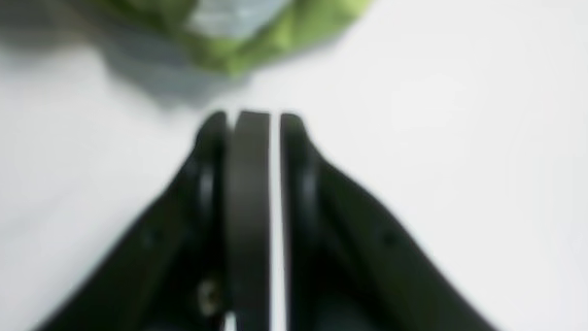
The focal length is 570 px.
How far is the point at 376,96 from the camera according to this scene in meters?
0.166

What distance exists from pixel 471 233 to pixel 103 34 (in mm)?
136

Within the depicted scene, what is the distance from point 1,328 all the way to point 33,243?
0.023 metres

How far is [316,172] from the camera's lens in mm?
95

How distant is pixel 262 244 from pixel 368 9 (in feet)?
0.296

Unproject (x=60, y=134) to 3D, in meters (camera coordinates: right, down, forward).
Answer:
(-0.055, -0.007, 0.130)

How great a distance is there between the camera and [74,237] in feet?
0.452

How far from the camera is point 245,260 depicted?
0.090m

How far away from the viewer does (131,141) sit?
0.138 m

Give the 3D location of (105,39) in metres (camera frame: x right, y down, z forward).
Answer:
(-0.043, -0.029, 0.130)

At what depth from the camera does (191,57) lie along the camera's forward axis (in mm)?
132

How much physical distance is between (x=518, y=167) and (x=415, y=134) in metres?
0.047

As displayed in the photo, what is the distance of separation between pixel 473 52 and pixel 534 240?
80 mm

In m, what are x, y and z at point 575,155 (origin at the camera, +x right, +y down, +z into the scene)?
(0.102, -0.003, 0.210)

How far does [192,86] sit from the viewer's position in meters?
0.141

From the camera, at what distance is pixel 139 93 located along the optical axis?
13.6 cm

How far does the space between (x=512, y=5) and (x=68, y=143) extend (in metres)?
0.136

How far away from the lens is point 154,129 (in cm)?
14.0
